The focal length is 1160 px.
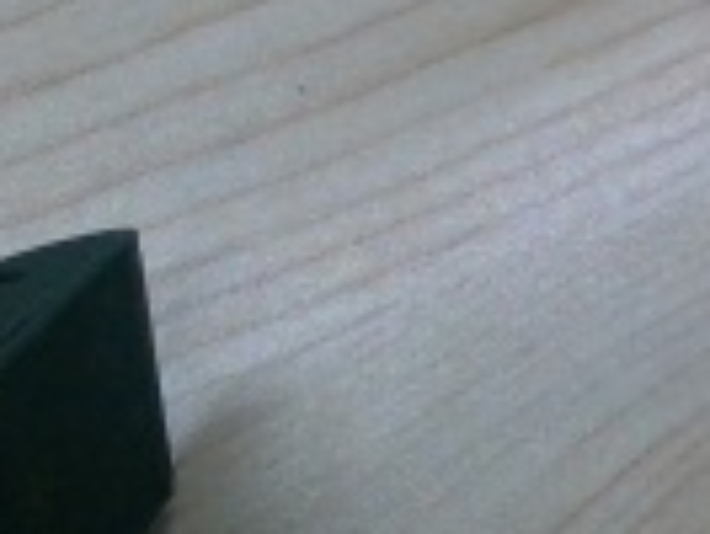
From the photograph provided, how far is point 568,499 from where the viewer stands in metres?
0.13

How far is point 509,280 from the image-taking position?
14.1cm

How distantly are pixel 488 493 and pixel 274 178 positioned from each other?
0.05 m

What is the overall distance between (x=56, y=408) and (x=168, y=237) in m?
0.07

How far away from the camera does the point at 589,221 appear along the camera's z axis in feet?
0.47

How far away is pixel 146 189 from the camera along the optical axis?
15.5cm

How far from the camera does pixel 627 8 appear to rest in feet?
0.51

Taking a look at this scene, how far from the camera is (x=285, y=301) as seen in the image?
145 mm

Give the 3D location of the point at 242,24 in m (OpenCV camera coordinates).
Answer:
(-0.014, -0.033, 0.163)

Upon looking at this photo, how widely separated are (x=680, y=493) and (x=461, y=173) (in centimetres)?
4.9

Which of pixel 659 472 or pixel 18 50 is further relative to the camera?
pixel 18 50

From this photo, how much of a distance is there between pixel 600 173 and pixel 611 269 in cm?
1.3

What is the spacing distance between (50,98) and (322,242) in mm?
43

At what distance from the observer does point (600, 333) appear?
0.14 meters

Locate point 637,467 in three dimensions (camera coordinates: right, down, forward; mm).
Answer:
(33, 23, 130)

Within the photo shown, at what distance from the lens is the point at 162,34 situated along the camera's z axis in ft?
0.54

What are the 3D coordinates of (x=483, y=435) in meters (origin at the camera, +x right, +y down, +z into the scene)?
(0.015, 0.020, 0.134)

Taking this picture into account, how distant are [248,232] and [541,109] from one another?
4.1cm

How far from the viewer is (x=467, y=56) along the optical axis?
0.16 metres

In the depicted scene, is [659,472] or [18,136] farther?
[18,136]
